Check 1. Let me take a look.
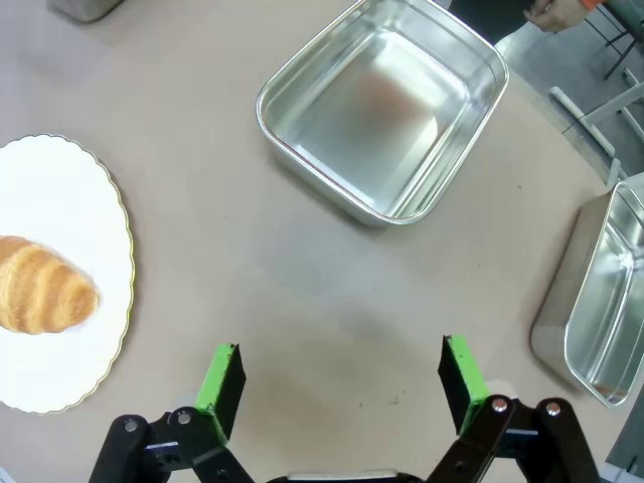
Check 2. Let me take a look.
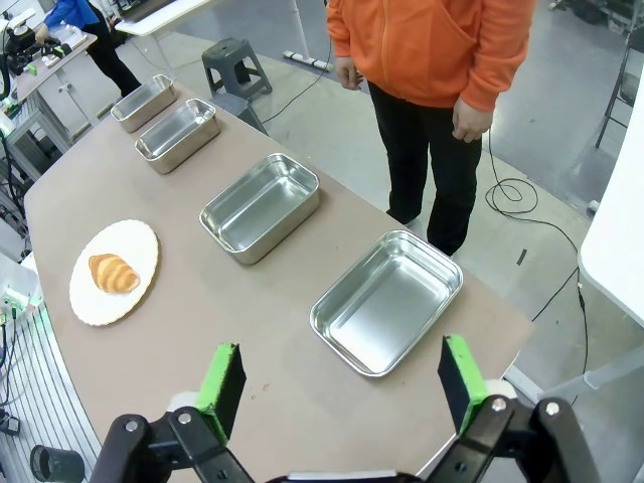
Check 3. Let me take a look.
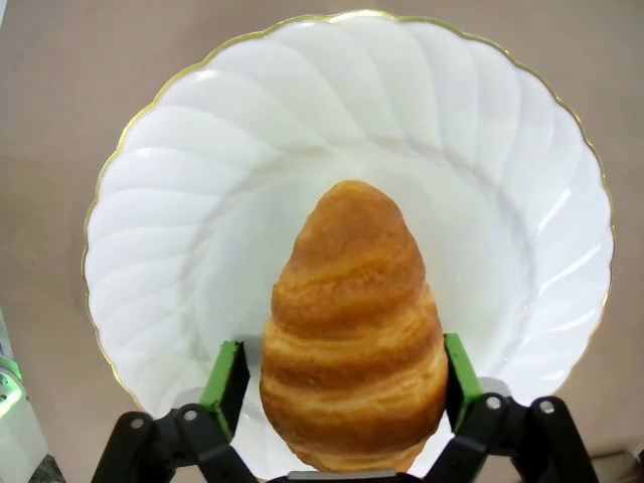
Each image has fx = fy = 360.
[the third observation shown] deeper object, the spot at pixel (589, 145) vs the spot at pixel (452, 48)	The spot at pixel (589, 145).
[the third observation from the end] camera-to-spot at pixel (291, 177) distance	26.1 centimetres.
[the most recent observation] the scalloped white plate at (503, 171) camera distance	11.5 centimetres.
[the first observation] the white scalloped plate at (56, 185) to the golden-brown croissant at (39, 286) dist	8.7 centimetres.
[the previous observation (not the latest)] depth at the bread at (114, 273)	56.2 centimetres.
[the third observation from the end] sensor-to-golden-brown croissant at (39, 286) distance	18.8 centimetres.
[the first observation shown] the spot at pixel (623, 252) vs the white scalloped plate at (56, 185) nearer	The white scalloped plate at (56, 185).
